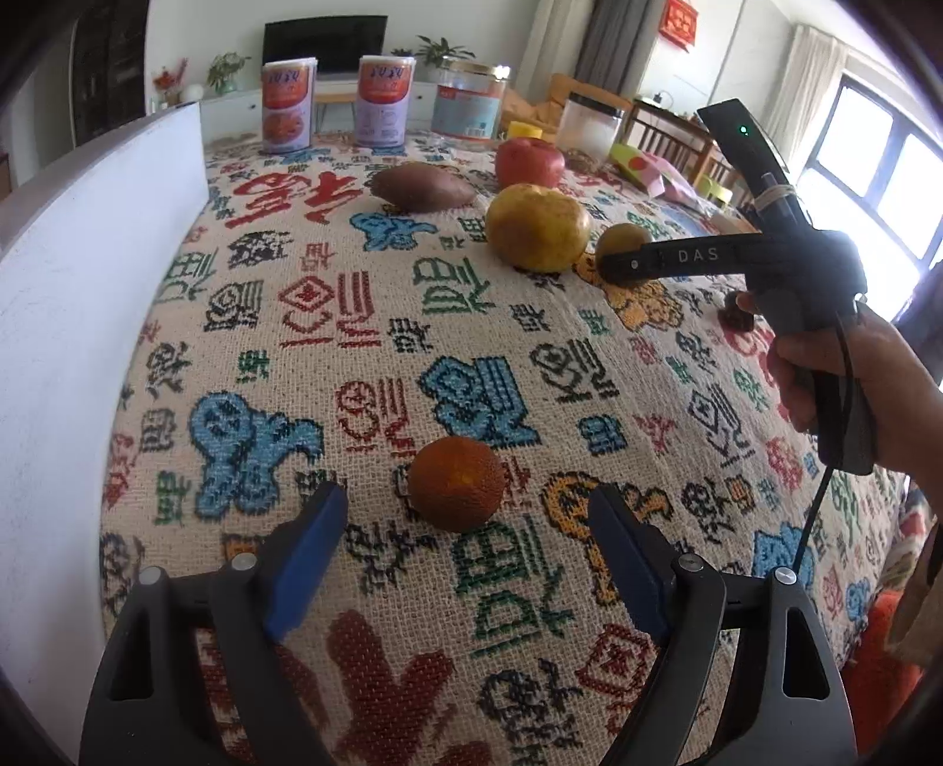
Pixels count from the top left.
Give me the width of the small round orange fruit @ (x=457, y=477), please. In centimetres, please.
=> Just about 3.0 cm.
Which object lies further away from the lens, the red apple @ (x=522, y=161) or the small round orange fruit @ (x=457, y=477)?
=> Looks like the red apple.
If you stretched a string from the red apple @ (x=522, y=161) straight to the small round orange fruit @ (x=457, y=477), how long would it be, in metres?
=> Around 0.292 m.
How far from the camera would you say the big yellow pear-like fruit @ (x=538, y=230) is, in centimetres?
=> The depth is 19.2 cm.
